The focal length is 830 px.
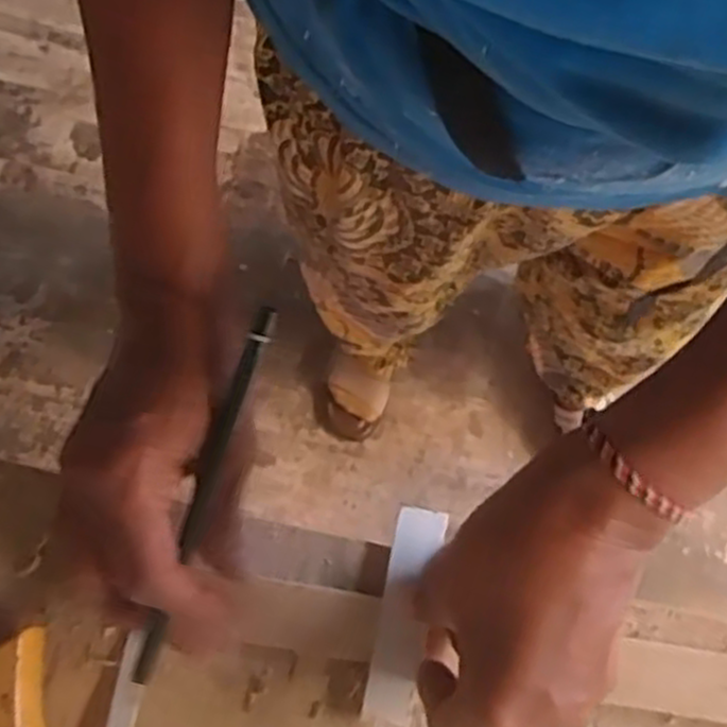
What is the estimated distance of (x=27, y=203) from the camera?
1.250 metres

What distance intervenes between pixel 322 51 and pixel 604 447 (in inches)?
10.04

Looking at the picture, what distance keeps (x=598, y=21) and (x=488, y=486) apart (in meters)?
0.995

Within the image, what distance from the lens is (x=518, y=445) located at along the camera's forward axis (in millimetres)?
1161

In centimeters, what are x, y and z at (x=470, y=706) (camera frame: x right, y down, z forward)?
(3.3, 10.6, 26.0)

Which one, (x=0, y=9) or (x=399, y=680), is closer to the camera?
(x=399, y=680)

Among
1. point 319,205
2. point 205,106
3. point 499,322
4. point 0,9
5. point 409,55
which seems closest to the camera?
point 205,106

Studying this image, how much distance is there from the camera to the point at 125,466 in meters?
0.283

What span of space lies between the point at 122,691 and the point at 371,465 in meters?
0.867

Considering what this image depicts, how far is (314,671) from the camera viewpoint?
0.336 meters

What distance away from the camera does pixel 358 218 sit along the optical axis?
0.547 metres

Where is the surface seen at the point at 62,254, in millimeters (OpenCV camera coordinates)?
(-446, -163, 1240)

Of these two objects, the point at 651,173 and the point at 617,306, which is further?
the point at 617,306

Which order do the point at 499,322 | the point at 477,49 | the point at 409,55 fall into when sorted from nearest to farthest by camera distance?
the point at 477,49, the point at 409,55, the point at 499,322

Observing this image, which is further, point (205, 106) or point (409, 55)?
point (409, 55)

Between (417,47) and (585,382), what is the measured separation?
0.775 metres

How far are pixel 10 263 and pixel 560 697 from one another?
3.834 ft

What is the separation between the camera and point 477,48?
0.278 meters

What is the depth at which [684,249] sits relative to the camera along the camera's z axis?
536 millimetres

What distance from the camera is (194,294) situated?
1.014 ft

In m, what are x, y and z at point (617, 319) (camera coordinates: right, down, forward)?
(0.225, -0.039, 0.731)

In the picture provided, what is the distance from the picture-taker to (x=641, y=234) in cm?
53.4

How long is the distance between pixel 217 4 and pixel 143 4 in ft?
0.088
